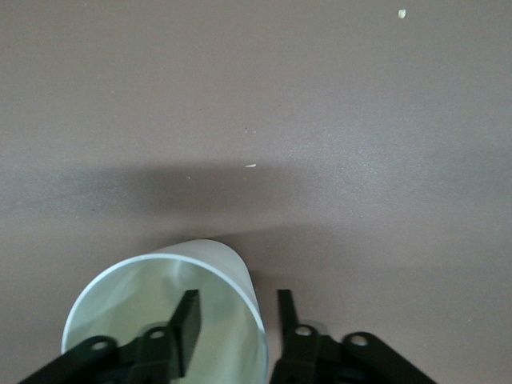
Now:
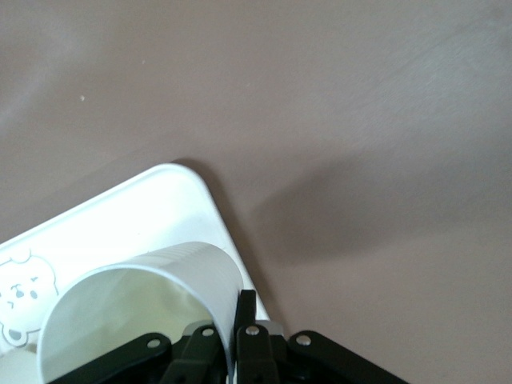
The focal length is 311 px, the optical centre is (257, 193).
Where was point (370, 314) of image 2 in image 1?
out of view
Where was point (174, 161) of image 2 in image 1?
out of view
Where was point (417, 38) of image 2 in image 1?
[57, 182]
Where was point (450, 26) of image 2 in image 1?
[89, 185]
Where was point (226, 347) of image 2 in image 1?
on the gripper
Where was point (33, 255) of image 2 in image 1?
out of view
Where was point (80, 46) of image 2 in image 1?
out of view
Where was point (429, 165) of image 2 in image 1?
[36, 316]
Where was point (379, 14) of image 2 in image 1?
[29, 144]
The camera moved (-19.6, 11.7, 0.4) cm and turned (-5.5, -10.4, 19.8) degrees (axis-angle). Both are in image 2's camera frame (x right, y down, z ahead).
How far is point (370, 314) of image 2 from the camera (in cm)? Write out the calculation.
In image 1: out of view, so can't triangulate
Depth ≈ 24.9 cm
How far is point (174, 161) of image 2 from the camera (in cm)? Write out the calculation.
In image 1: out of view, so can't triangulate
Depth ≈ 25.7 cm
